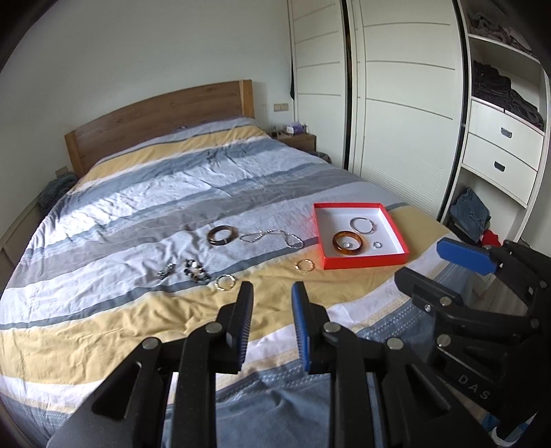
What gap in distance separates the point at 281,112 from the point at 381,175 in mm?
1279

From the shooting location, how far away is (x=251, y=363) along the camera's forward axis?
263mm

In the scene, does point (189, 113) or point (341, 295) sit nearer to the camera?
point (341, 295)

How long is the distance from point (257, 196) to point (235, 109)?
4.890 feet

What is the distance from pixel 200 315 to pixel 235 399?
17.4cm

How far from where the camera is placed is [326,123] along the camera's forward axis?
5.534ft

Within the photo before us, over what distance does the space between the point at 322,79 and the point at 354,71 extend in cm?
39.1

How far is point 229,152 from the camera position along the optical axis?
120.7cm

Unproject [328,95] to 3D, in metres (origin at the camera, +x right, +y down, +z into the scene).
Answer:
(0.480, -1.167, 1.503)

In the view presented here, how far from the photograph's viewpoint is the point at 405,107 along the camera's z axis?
943 mm

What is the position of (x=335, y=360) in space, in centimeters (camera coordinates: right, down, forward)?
(2.2, 4.4, 6.1)

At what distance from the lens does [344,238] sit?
503 mm

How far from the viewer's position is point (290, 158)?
3.309 feet

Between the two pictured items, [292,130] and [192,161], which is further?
[292,130]

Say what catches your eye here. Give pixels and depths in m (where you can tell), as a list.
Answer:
- silver hoop [362,226]
- dark bangle [223,235]
- silver chain [273,232]
- nightstand [300,140]: 1.837 m
- small ring [378,245]
- amber bangle [348,244]

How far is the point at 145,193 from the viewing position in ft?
2.68

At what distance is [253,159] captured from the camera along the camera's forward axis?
1047 millimetres

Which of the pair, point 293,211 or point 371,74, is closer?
point 293,211
